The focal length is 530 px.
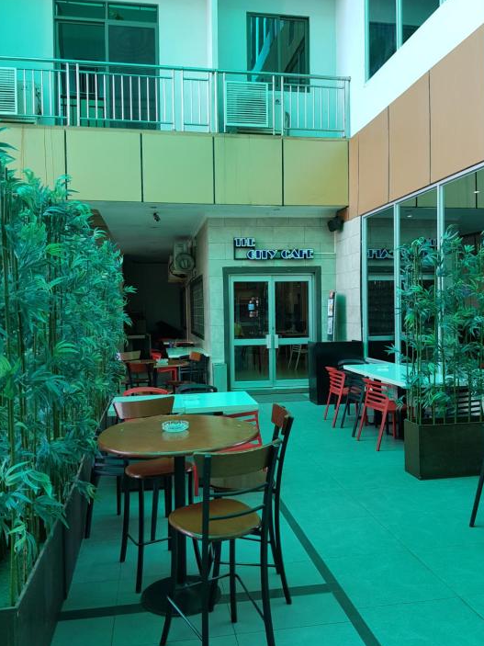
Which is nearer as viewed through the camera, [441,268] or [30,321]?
[30,321]

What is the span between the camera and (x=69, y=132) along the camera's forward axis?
7909mm

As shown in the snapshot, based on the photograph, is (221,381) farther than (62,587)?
Yes

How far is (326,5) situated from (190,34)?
2586 millimetres

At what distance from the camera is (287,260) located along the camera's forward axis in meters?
9.48

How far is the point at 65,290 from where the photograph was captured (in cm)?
294

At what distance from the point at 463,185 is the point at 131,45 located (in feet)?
23.1

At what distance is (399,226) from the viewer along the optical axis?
734 centimetres

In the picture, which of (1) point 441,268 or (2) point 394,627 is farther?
(1) point 441,268

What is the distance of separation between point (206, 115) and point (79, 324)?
727 cm

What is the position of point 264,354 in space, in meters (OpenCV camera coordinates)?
(0.42, 0.57, 9.61)

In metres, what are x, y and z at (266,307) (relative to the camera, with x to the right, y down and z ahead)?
(0.45, -0.28, 9.56)

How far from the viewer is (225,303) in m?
9.33

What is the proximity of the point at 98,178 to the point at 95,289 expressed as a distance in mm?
4258

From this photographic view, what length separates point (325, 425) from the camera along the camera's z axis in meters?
6.97

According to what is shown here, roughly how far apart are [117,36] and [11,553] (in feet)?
32.8

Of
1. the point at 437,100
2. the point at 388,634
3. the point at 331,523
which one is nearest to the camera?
the point at 388,634

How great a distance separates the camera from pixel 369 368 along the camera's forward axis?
6.65m

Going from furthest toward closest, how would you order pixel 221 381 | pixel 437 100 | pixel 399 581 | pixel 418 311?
1. pixel 221 381
2. pixel 437 100
3. pixel 418 311
4. pixel 399 581

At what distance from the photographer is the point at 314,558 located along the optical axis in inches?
128

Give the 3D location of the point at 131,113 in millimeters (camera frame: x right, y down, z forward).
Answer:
(-1811, -3442, 8604)

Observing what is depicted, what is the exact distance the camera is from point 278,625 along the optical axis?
2571mm

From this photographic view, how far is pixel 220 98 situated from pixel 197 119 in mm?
551
